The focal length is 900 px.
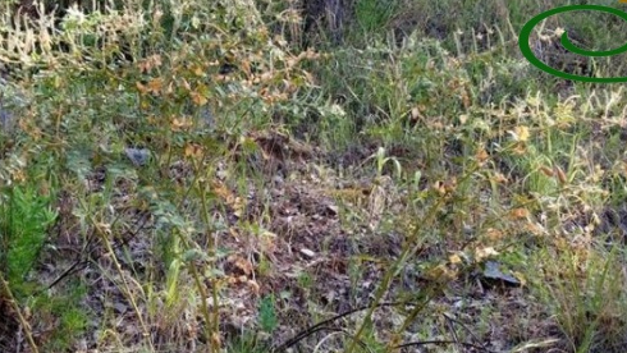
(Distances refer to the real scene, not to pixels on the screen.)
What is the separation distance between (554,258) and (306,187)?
3.93 ft

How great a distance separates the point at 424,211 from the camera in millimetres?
3484

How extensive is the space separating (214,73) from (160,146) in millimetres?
237

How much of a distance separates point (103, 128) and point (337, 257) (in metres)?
1.48

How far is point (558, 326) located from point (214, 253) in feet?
4.92

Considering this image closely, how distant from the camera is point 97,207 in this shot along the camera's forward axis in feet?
10.4

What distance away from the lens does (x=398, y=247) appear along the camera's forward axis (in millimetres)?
3757

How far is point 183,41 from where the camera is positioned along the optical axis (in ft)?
7.70

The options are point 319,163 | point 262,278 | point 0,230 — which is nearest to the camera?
point 0,230

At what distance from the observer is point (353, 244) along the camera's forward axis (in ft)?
12.1

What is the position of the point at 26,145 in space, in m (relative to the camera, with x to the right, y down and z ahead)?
(-0.75, -0.08, 2.32)

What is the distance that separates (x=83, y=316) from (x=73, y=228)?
59cm

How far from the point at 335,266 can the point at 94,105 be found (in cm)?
154

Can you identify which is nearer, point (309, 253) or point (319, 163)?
point (309, 253)

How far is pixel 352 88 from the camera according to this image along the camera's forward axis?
4828mm

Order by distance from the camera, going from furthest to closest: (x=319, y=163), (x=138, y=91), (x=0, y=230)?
(x=319, y=163), (x=0, y=230), (x=138, y=91)

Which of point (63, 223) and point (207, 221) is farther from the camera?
point (63, 223)

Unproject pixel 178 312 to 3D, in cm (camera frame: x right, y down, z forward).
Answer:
(-46, 47, 307)

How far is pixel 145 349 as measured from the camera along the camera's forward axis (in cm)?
294

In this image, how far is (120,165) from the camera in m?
2.25

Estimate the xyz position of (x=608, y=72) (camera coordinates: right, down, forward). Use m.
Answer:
(1.66, -0.59, 5.20)

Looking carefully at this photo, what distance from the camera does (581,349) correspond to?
304 centimetres

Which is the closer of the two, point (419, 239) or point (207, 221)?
point (207, 221)
